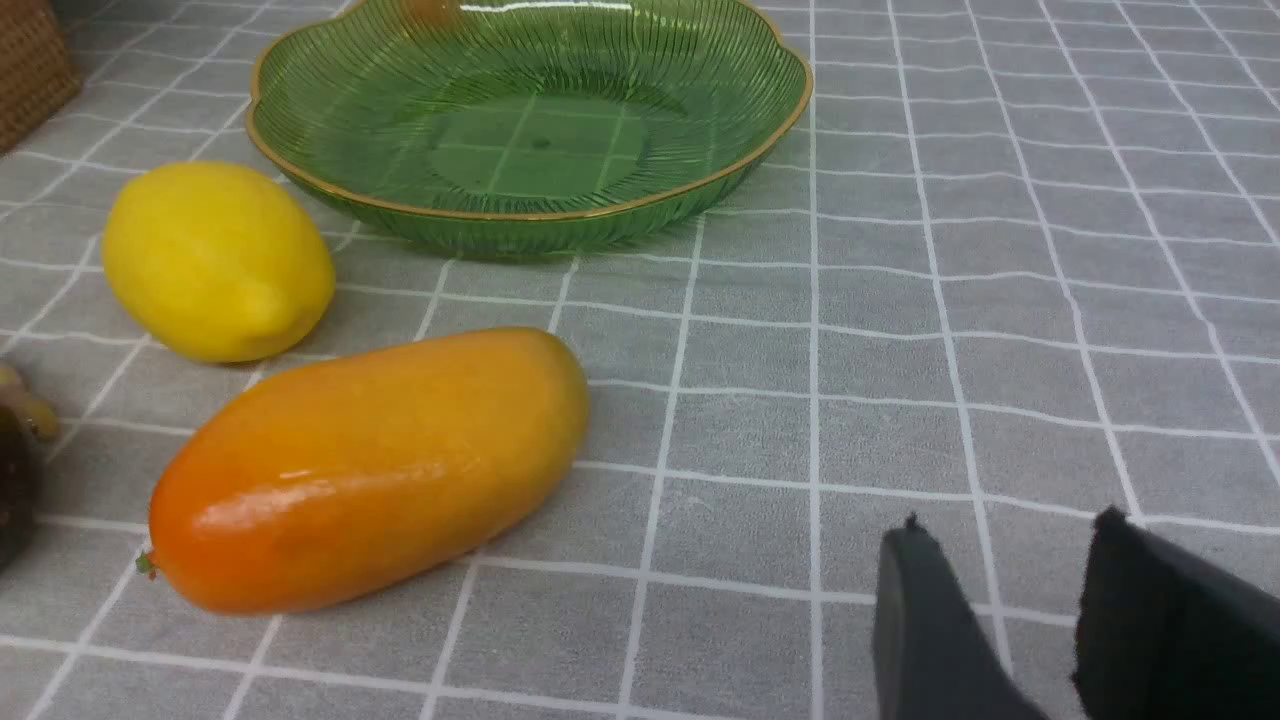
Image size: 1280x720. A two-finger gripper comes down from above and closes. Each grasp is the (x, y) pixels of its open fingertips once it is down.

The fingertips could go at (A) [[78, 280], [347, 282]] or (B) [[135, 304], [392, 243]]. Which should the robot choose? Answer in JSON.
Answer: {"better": "A", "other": "slips"}

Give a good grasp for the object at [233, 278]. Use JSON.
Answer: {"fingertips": [[86, 279], [351, 262]]}

